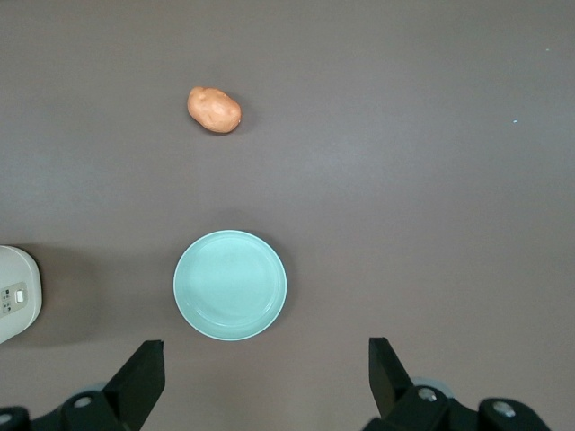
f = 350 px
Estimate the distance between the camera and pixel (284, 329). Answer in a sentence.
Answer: It's roughly 64.8 centimeters from the lens.
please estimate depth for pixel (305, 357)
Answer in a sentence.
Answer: I'd say 65.3 centimeters.
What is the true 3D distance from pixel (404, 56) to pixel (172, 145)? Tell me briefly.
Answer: Around 45.1 centimeters.
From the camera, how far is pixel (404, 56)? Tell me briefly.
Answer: 62.6 centimeters from the camera.
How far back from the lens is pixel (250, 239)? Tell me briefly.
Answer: Close to 62.1 centimeters.
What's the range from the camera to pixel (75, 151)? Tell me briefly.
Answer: Somewhere near 61.4 centimeters.
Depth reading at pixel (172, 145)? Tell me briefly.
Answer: Close to 62.0 centimeters.
